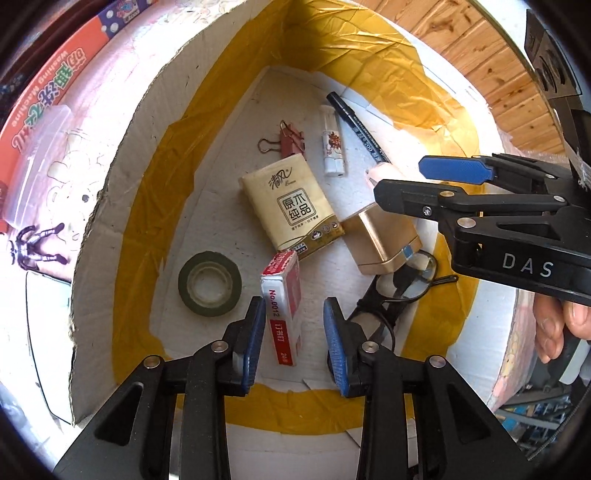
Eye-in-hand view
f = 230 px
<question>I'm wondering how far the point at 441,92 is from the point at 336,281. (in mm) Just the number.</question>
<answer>220</answer>
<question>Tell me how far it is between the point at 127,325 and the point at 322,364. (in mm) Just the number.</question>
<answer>153</answer>
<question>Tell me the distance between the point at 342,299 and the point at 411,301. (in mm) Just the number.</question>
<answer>60</answer>
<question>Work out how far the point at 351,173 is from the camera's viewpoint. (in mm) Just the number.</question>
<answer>207</answer>
